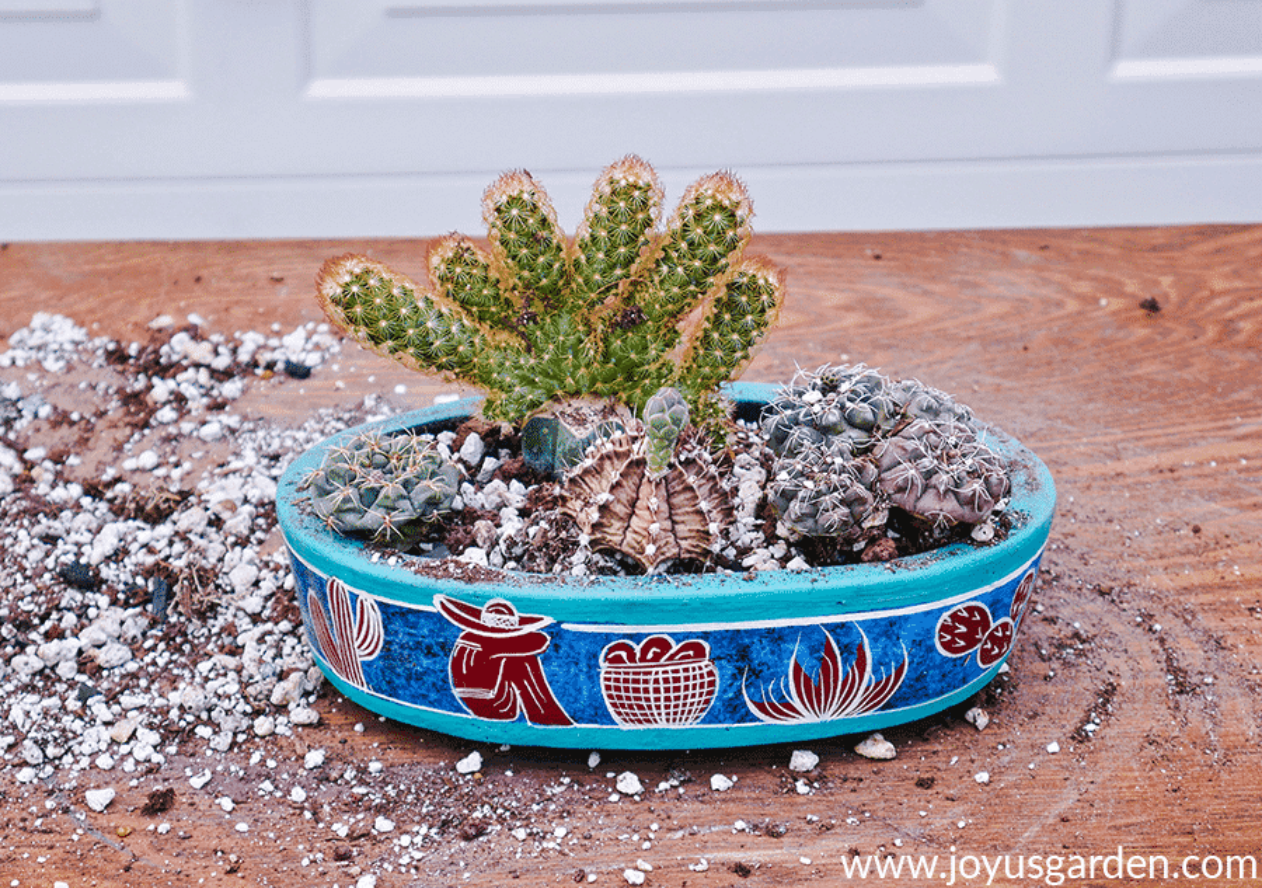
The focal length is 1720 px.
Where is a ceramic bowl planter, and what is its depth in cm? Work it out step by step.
Pixel: (665, 631)
Edges: (311, 637), (1018, 626)
Apparent span = √((1018 - 311)² + (637 - 626)²) = 707 px
Actual span ≈ 22.7 cm
Depth = focal length × actual span / apparent span = 1720 × 22.7 / 707 = 55.2 cm
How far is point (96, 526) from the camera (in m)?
0.695
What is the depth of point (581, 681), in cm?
55.0
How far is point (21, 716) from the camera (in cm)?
59.0
